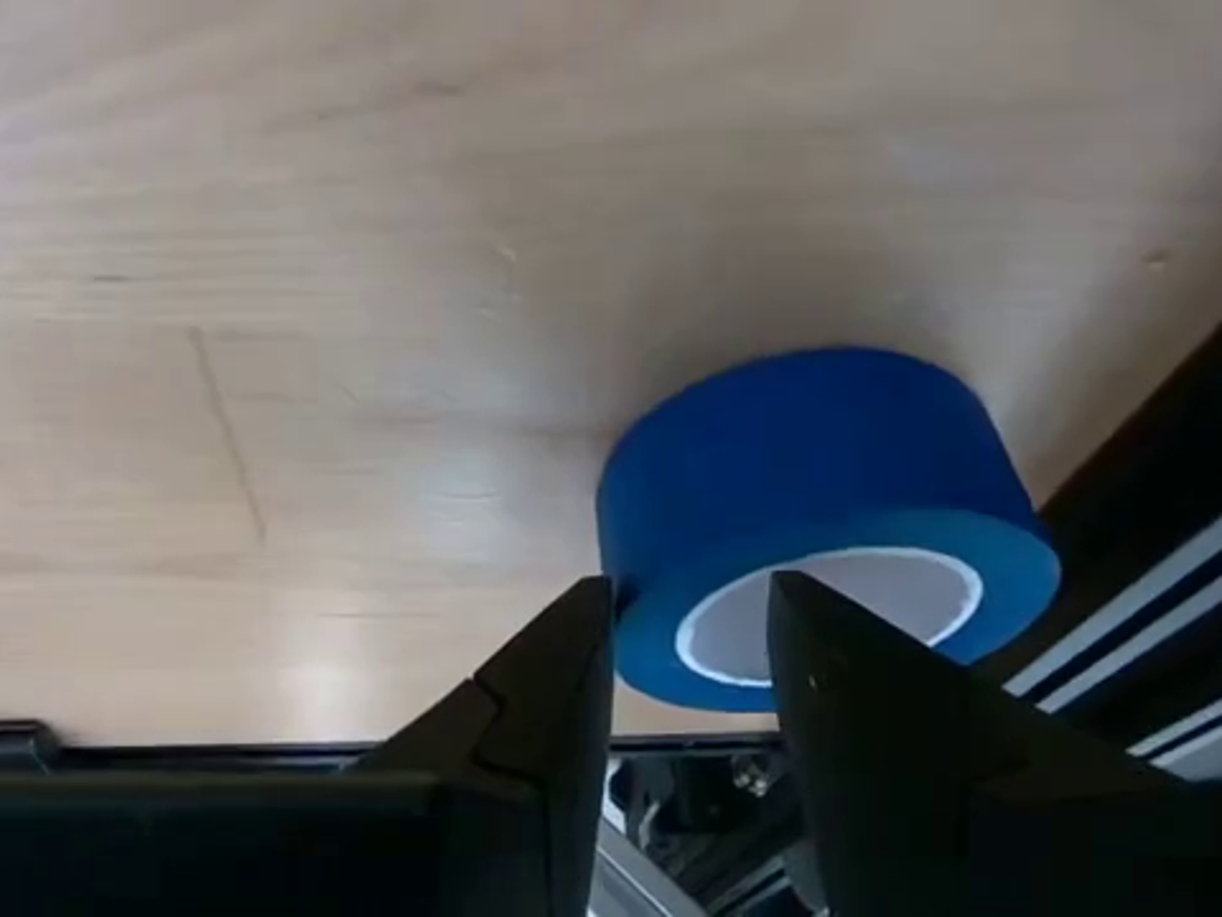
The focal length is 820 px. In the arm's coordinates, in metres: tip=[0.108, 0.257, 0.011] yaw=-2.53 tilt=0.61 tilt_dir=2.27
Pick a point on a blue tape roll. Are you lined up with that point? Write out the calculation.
Blue tape roll: pixel (826, 523)
Spot straight below the gripper: (685, 601)
Gap right in the image ≈ 0.014 m
Gap up in the image ≈ 0.022 m
Image right, in the arm's axes = (cos(yaw), sin(yaw)) = (cos(-2.53), sin(-2.53)) = (-0.819, -0.574)
Image up, in the arm's axes = (-sin(yaw), cos(yaw)) = (0.574, -0.819)
Move = gap right · image right + gap up · image up = 0.014 · (-0.819, -0.574) + 0.022 · (0.574, -0.819) = (0.001, -0.026) m
Target = tip + move = (0.108, 0.257) + (0.001, -0.026) = (0.109, 0.231) m
Length of the move = √(0.001² + (-0.026)²) = 0.026 m
Lined up (within 0.02 m)? 0.026 ≥ 0.02, so no
